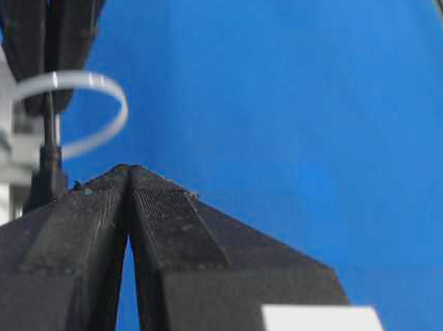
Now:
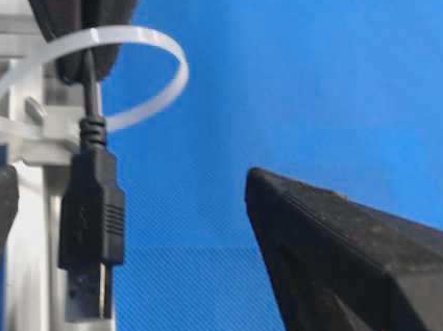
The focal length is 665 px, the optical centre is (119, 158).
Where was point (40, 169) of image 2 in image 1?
[7, 187]
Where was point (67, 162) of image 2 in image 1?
[29, 182]
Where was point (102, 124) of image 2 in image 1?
[59, 151]
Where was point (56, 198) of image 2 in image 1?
[20, 211]
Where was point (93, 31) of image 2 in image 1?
[53, 75]
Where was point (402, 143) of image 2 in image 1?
[314, 174]
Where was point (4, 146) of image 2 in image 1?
out of view
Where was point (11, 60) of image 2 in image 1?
out of view
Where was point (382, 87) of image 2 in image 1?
[299, 128]
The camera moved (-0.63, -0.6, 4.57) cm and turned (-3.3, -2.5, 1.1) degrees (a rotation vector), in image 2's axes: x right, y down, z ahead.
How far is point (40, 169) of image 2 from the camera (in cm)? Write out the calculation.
Same point in image 1: (7, 187)
Lens distortion: small
With the camera's turn undone = (7, 187) rotated by (3.3, 2.5, -1.1) degrees = (37, 150)
Parallax in y = 150 - 169 = -19 px
Pixels from centre = 150 - 158 = -8 px
Depth = (focal length · move down - pixels from centre · move ahead) / parallax = (665 · (-0.6) - (-8) · 4.57) / (-19) = (-399 - (-36.56)) / (-19) = -362.44 / (-19) = 19.1 cm
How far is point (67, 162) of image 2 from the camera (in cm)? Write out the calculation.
Same point in image 1: (29, 182)
Lens distortion: small
With the camera's turn undone = (29, 182) rotated by (3.3, 2.5, -1.1) degrees = (59, 145)
Parallax in y = 145 - 162 = -17 px
Pixels from centre = 145 - 158 = -13 px
Depth = (focal length · move down - pixels from centre · move ahead) / parallax = (665 · (-0.6) - (-13) · 4.57) / (-17) = (-399 - (-59.41)) / (-17) = -339.59 / (-17) = 20.0 cm
